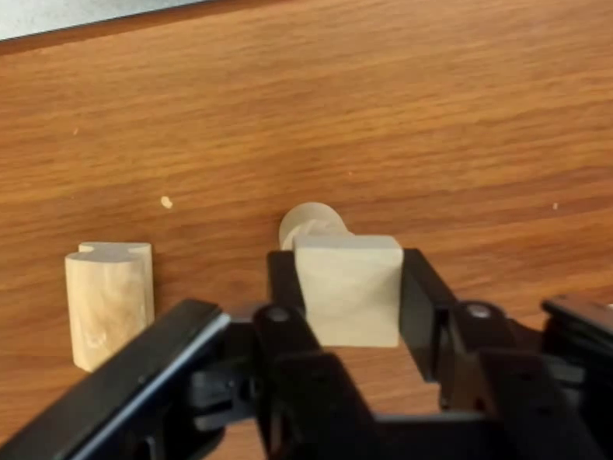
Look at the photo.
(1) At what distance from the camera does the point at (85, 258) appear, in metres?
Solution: 0.220 m
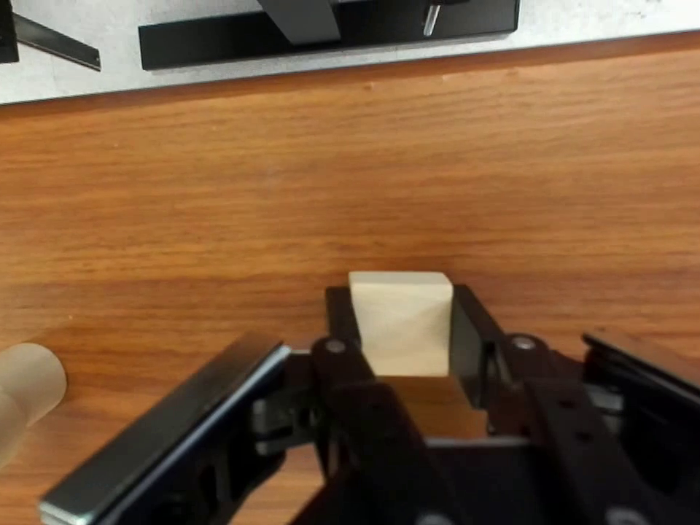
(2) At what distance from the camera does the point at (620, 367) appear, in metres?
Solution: 0.122 m
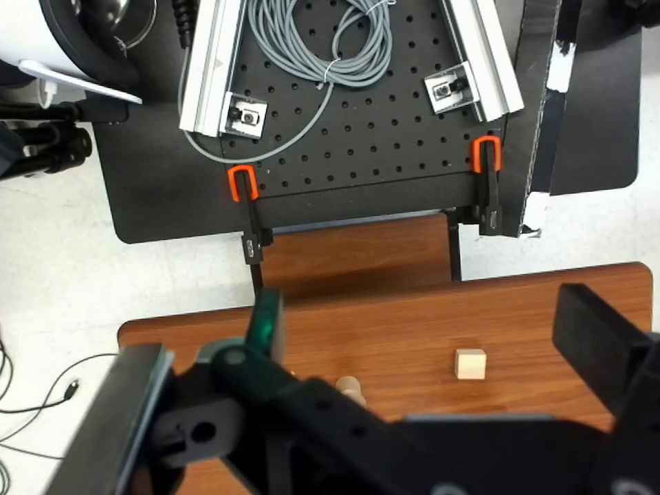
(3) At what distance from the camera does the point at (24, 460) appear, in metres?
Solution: 1.424 m
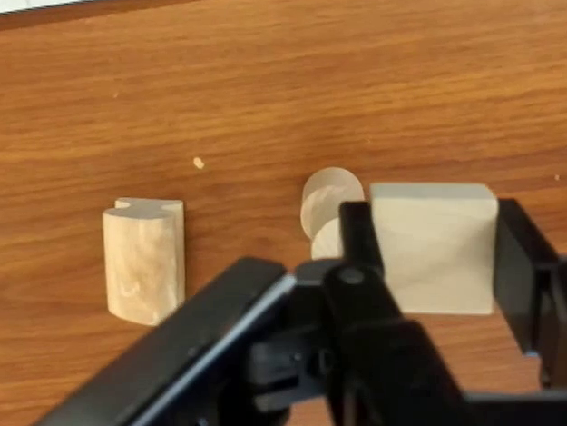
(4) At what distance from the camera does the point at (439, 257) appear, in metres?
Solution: 0.169 m
